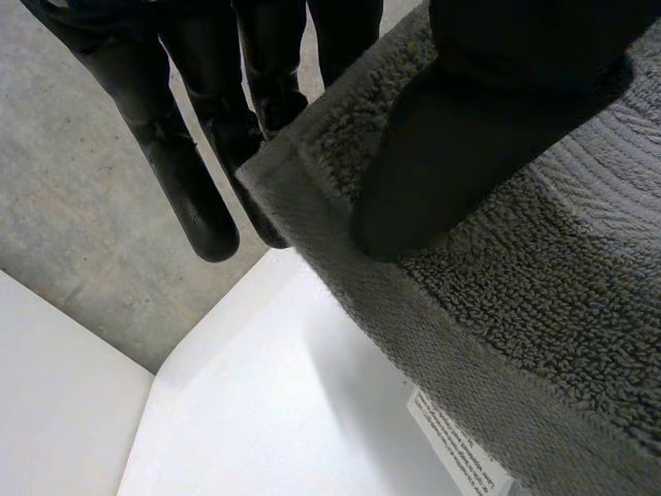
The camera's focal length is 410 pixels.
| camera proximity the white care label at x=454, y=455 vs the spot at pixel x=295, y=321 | the white care label at x=454, y=455 |
